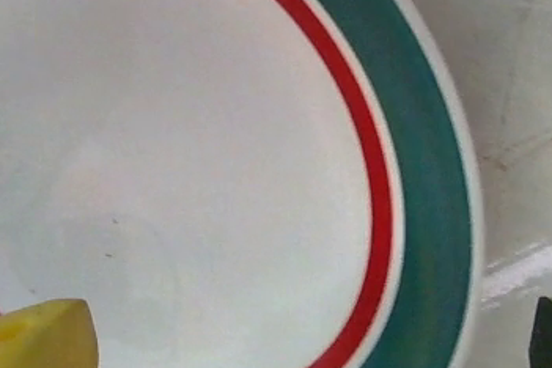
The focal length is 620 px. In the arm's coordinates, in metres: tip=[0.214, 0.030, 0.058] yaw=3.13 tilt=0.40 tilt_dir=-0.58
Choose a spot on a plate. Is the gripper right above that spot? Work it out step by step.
Plate: at (125, 76)
Spot straight below the gripper: (378, 218)
Gap right in the image ~ -0.065 m
Gap up in the image ~ 0.026 m
Image right, in the arm's axes = (cos(yaw), sin(yaw)) = (cos(3.13), sin(3.13)) = (-1.000, 0.012)
Image up, in the arm's axes = (-sin(yaw), cos(yaw)) = (-0.012, -1.000)
Move = gap right * image right + gap up * image up = -0.065 * (-1.000, 0.012) + 0.026 * (-0.012, -1.000) = (0.065, -0.027) m
Goal = tip + move = (0.214, 0.030) + (0.065, -0.027) = (0.279, 0.003) m
Distance to move = sqrt(0.065**2 + (-0.027)**2) = 0.070 m
Lined up (within 0.02 m)? 0.070 >= 0.02, so no
